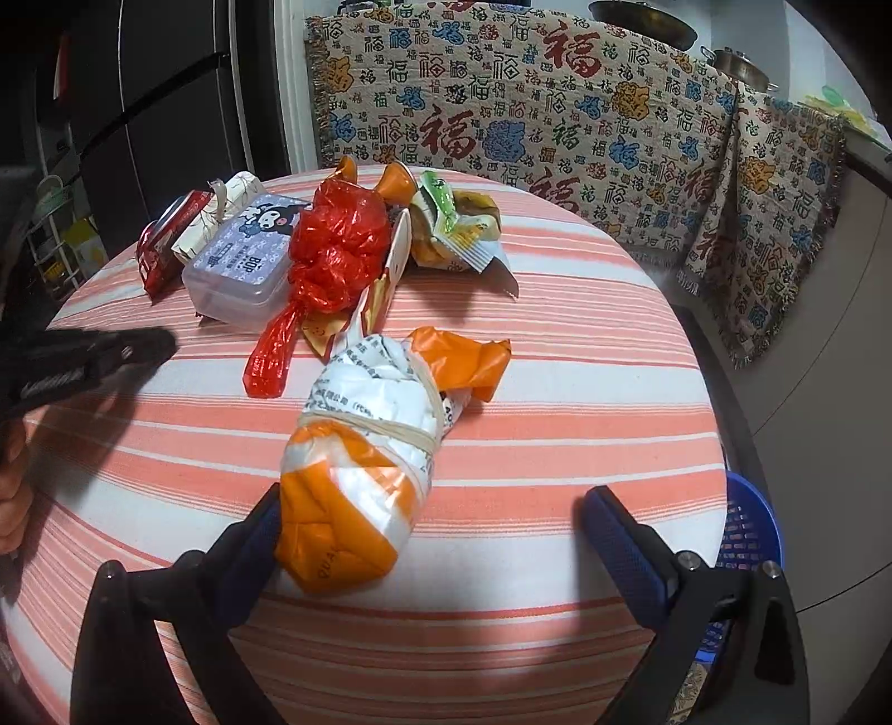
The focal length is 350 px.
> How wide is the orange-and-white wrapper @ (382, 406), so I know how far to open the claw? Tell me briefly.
It's about 0.048 m across.
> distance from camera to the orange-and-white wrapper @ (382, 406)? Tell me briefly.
Maybe 0.107 m.
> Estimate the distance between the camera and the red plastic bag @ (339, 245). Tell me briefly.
The depth is 0.159 m.
